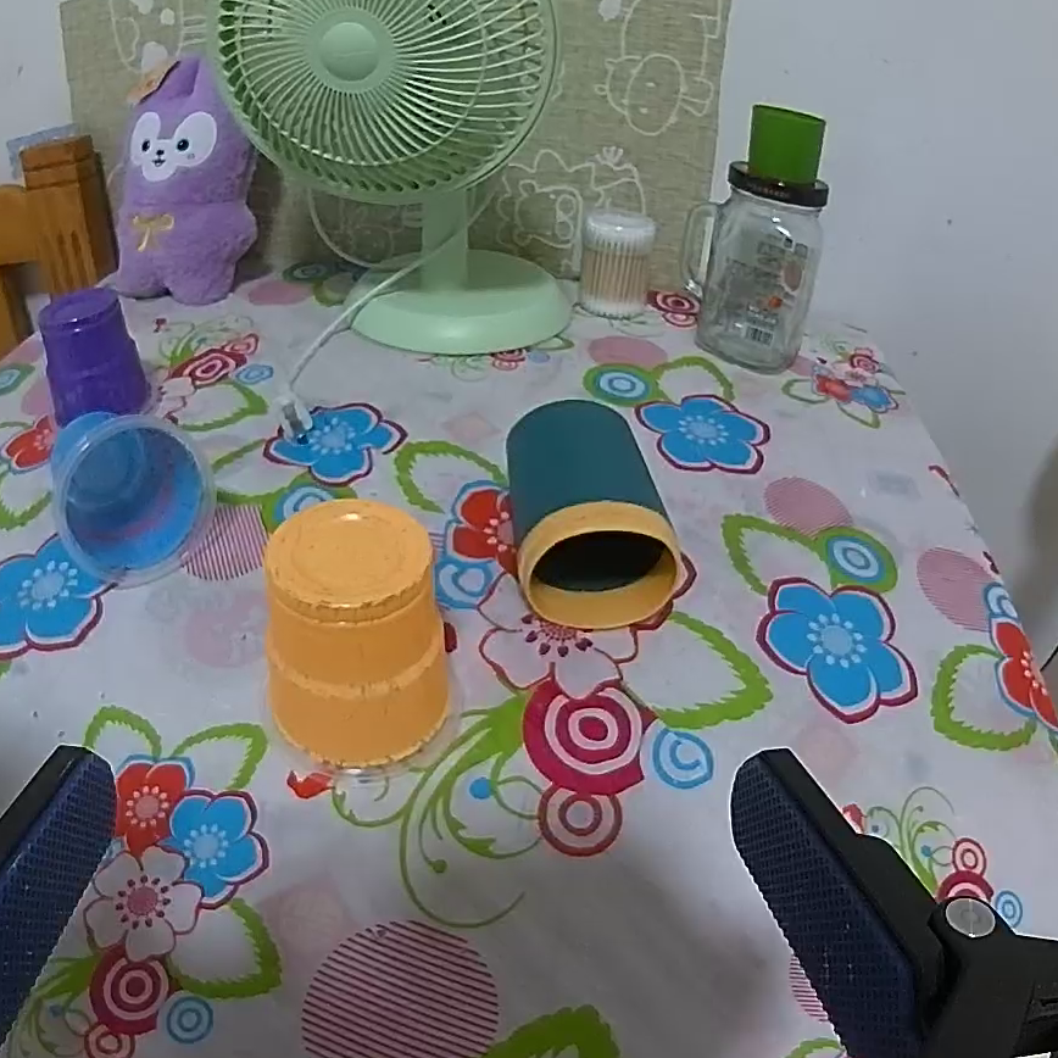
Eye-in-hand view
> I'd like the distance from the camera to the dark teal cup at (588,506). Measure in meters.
0.29m
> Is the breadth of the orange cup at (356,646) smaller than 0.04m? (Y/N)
N
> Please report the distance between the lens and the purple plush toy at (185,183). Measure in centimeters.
54cm
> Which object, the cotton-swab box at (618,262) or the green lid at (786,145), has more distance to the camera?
The cotton-swab box
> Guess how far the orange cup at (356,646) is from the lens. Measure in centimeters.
23cm
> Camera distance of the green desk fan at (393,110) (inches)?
15in
